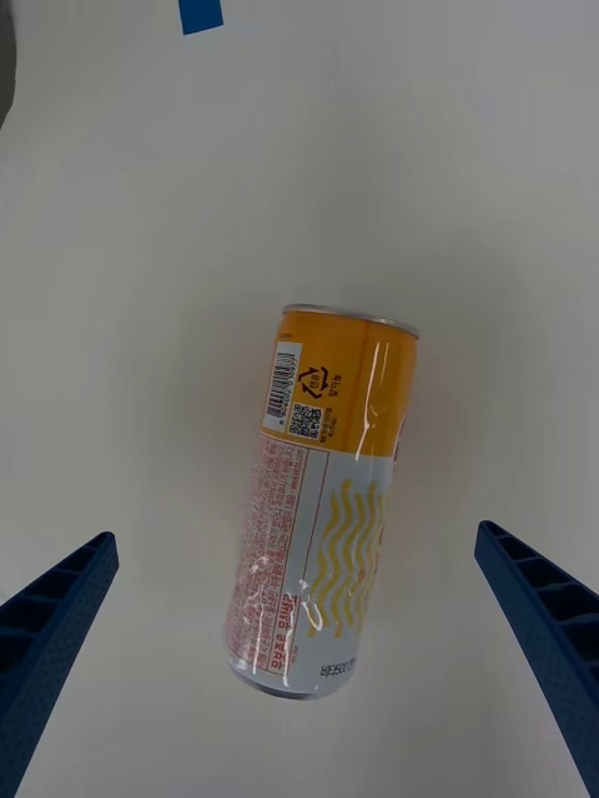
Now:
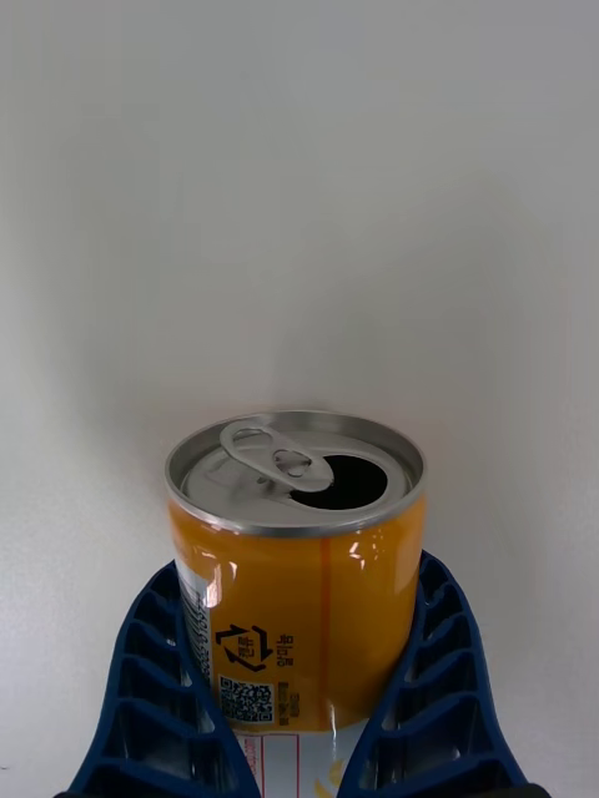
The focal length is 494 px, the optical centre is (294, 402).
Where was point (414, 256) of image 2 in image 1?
[440, 263]
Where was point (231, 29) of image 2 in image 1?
[370, 141]
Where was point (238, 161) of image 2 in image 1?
[358, 198]
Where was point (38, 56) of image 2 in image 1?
[270, 131]
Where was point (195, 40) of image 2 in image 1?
[351, 141]
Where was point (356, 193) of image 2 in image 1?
[415, 226]
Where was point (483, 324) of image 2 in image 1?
[472, 308]
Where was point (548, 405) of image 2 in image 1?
[504, 363]
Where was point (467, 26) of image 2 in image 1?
[481, 164]
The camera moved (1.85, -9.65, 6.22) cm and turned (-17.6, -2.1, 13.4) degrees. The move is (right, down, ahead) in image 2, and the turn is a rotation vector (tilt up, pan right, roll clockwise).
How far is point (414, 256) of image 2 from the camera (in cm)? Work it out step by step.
Same point in image 1: (440, 263)
Lens distortion: small
Corrected for the turn = (440, 263) rotated by (17.6, 2.1, -13.4) degrees = (423, 35)
Disparity in y = 35 − 256 = -221 px
Pixels from centre = 35 − 402 = -367 px
Depth = (focal length × move down − pixels from centre × move ahead) / disparity = (494 × (-9.65) − (-367) × 6.22) / (-221) = (-4767.1 − (-2282.74)) / (-221) = -2484.36 / (-221) = 11.2 cm
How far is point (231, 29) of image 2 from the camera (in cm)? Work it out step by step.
Same point in image 1: (370, 141)
Lens distortion: too large to triangulate
Depth by eye ≈ 10.1 cm
